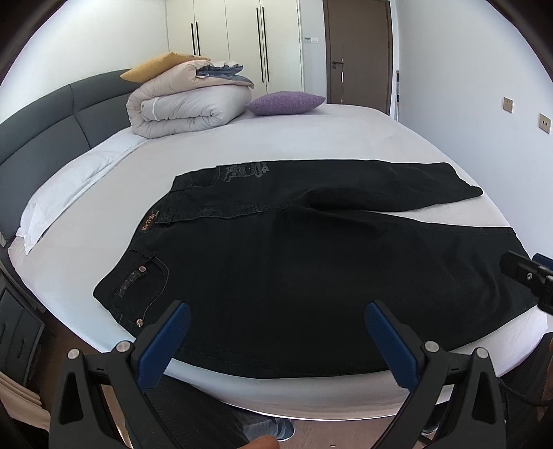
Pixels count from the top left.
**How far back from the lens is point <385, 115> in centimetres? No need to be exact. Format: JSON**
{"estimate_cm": 110}

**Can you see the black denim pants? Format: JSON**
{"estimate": true}

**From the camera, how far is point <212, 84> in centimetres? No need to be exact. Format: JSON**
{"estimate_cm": 90}

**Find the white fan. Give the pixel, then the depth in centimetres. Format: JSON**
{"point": null, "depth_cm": null}

